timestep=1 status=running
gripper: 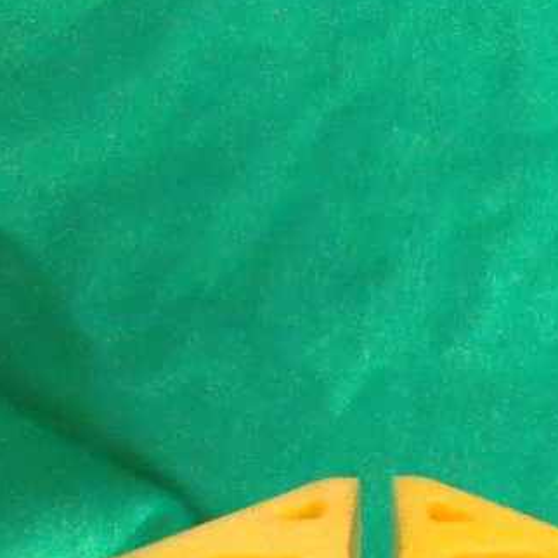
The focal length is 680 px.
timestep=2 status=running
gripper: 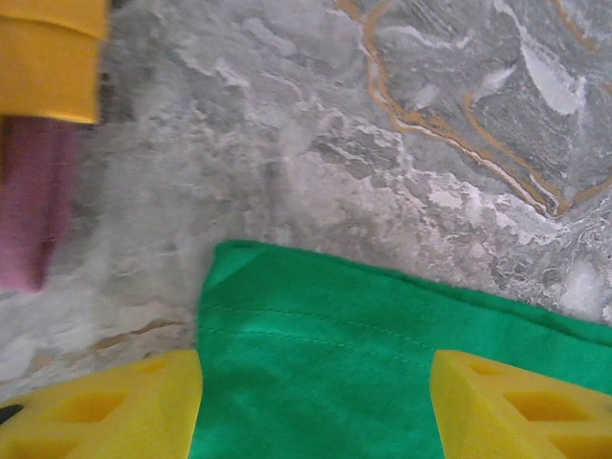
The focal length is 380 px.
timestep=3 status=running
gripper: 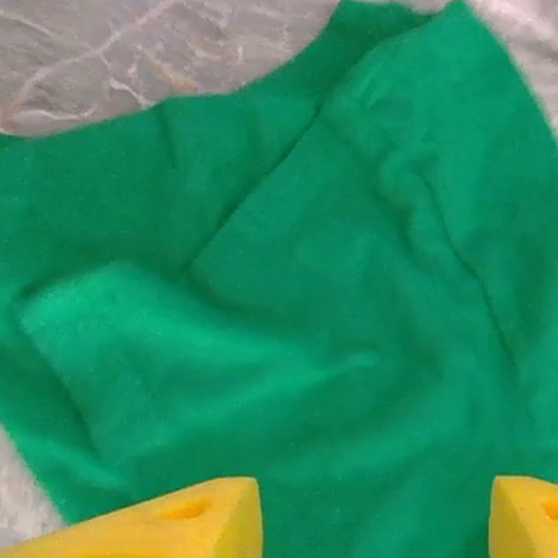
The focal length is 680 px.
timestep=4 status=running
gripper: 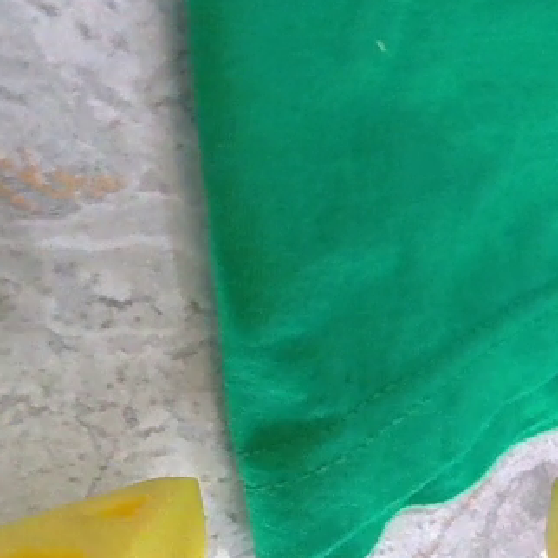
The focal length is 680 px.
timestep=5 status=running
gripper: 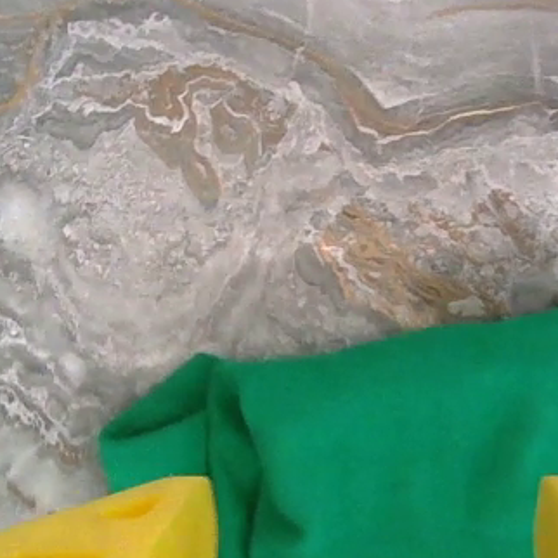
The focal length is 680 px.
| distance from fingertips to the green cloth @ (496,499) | 138 millimetres. |
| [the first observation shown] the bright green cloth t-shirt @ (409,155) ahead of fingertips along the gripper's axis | 53 millimetres. |
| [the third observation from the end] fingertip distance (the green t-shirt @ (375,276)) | 168 millimetres. |
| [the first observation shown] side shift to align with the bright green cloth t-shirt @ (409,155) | Right by 6 millimetres. |
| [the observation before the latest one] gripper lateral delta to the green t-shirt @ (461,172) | Right by 15 millimetres. |
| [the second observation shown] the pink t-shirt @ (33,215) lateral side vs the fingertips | Left. |
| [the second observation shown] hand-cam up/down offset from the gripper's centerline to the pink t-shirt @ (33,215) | Up by 44 millimetres. |
